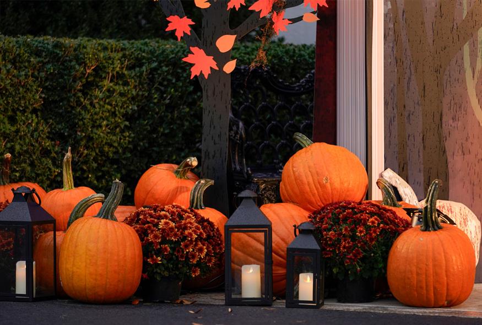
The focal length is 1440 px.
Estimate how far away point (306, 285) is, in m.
7.18
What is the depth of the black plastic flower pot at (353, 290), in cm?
746.9
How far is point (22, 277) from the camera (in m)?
7.57
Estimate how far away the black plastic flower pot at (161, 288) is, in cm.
759.0
